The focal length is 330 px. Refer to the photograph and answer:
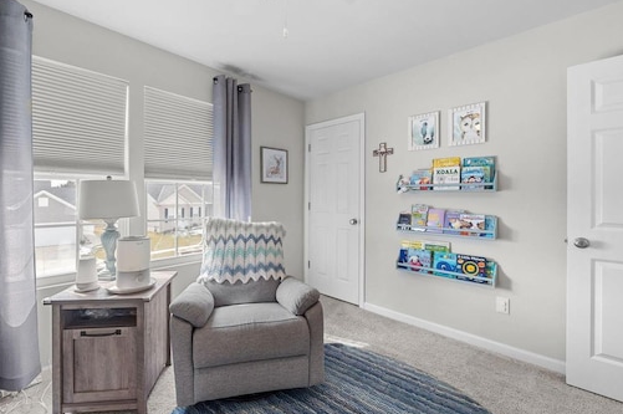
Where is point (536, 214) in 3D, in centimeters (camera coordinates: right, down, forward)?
(159, 4, 245)

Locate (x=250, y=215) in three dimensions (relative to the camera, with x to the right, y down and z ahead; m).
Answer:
(-0.62, 0.08, 3.25)

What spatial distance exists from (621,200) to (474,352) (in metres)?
1.42

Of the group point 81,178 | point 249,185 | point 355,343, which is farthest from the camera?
point 249,185

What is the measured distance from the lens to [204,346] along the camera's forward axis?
1752 millimetres

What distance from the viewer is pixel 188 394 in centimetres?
177

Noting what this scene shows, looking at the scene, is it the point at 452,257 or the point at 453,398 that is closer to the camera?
the point at 453,398

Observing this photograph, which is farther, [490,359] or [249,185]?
[249,185]

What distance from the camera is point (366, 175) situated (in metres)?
3.42

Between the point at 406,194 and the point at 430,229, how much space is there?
16.1 inches

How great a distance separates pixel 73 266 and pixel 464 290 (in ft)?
9.89

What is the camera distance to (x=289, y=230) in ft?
12.7

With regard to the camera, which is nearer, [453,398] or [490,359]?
[453,398]

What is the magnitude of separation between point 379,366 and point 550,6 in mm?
2619

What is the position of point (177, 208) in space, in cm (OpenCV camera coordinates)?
(-123, 1, 288)

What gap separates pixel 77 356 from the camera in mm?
1686

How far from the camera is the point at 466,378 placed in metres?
2.28

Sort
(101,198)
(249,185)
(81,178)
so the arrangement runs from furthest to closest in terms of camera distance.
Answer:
(249,185)
(81,178)
(101,198)

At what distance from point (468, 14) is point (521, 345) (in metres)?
2.37

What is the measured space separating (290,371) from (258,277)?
64 centimetres

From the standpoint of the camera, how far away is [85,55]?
2132mm

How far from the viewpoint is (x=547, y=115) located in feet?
7.81

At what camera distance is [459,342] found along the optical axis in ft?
9.25
